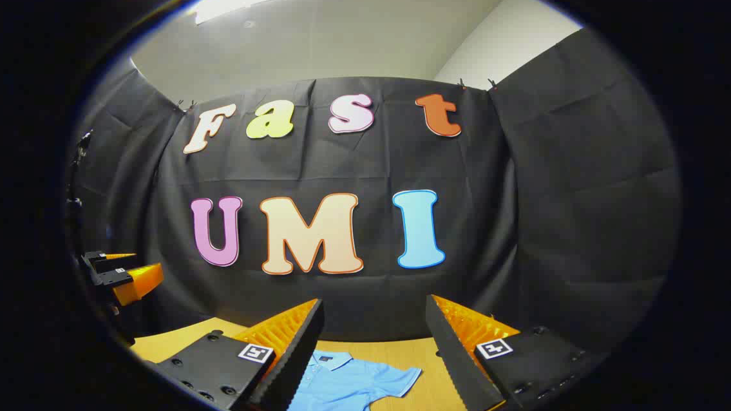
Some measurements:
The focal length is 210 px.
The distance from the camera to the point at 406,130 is 33.0 in.
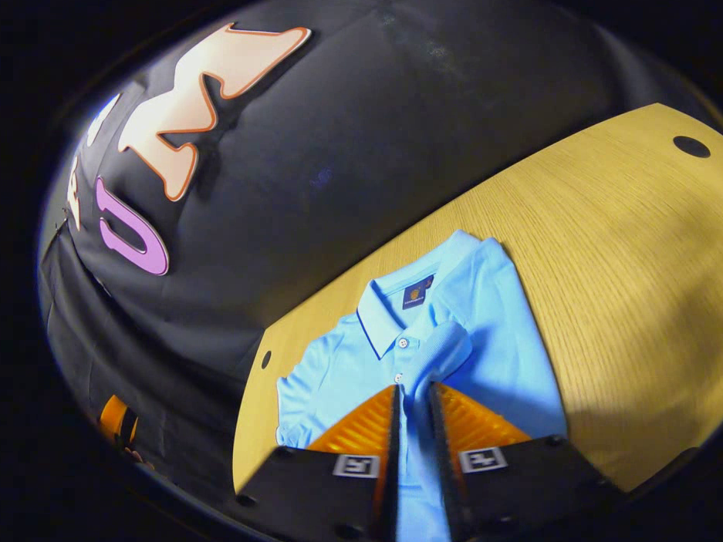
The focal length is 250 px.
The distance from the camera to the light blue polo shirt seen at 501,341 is 5.3 in.
